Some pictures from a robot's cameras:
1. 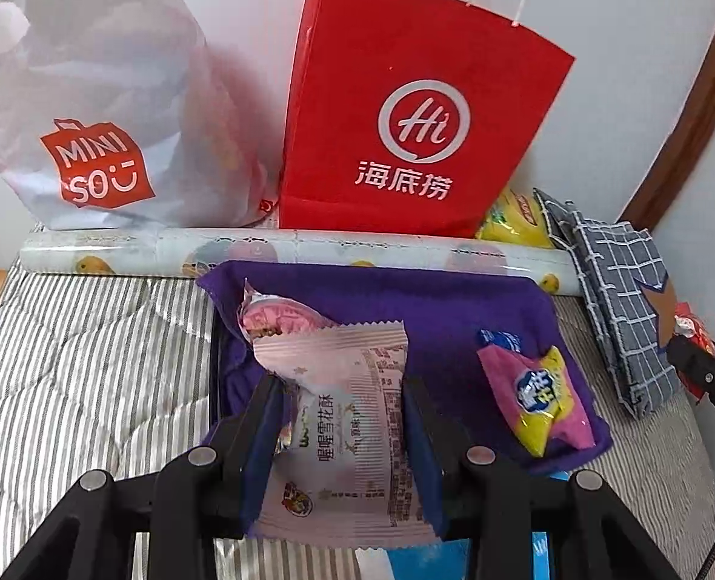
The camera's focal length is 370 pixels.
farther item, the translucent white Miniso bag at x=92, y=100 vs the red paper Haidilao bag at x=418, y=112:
The red paper Haidilao bag
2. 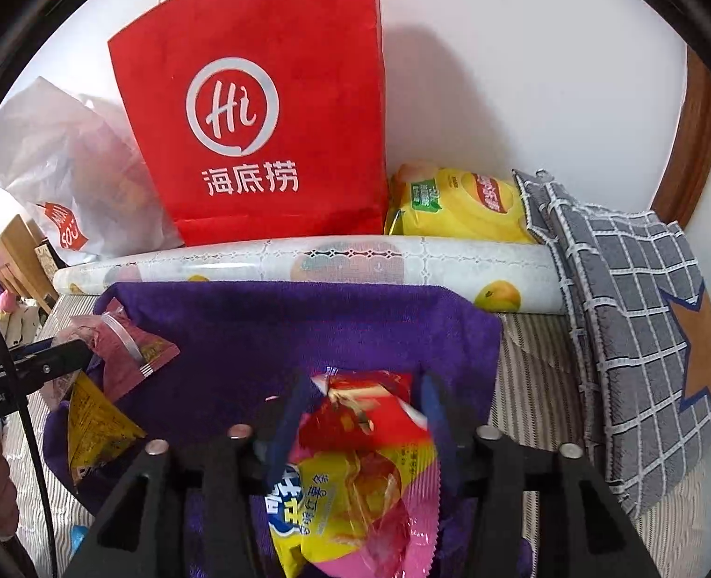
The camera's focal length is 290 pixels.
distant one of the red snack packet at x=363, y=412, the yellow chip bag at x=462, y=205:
The yellow chip bag
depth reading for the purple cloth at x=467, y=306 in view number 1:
37.6 centimeters
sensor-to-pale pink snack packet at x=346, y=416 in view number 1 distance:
10.1 centimeters
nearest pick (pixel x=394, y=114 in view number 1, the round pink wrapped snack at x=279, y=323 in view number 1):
The round pink wrapped snack at x=279, y=323 in view number 1
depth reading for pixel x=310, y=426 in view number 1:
10.0 centimeters
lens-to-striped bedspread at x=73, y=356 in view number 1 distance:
23.8 centimeters
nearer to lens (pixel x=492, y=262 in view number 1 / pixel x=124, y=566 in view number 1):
Pixel x=124, y=566 in view number 1
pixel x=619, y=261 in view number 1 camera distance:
46.5 centimeters
